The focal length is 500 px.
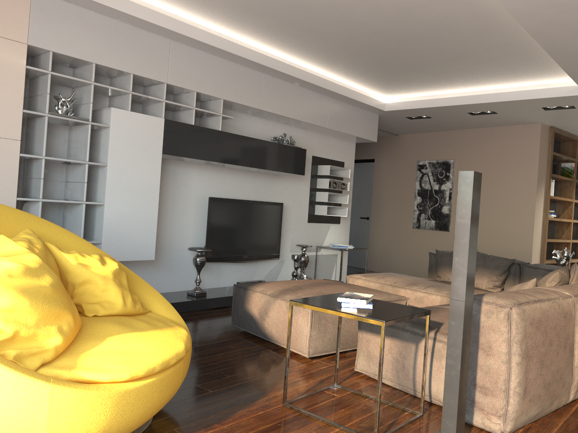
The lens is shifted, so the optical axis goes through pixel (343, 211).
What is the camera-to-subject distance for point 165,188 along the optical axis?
4.95 m

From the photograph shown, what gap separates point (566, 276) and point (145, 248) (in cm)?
345

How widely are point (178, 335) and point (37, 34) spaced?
2674 millimetres

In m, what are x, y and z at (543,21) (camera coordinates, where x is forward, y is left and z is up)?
(3.53, -1.42, 1.35)

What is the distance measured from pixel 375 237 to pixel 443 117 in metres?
2.92

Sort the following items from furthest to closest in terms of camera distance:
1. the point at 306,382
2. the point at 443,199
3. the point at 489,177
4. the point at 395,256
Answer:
1. the point at 395,256
2. the point at 443,199
3. the point at 489,177
4. the point at 306,382

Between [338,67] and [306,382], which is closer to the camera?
[306,382]

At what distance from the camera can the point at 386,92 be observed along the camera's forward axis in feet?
21.8

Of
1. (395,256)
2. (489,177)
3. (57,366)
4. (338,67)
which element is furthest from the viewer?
(395,256)

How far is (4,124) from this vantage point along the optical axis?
3498mm

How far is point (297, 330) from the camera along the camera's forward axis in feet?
11.4

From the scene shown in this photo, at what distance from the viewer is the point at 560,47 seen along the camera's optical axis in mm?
4017

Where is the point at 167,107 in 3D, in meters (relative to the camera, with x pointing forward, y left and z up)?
(4.74, 1.68, 1.00)

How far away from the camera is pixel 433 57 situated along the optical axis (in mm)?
5057

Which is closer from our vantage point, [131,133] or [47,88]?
[47,88]

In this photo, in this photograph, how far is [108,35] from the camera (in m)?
4.04

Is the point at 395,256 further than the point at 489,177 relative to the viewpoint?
Yes

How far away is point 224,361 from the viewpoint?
10.9 feet

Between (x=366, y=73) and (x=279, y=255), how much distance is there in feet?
7.93

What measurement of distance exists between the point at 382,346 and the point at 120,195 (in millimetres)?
2923

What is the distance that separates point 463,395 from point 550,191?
563 centimetres

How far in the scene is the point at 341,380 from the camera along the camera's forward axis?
309 centimetres

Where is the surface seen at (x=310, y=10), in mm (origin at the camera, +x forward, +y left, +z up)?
(4094, 274, 1660)
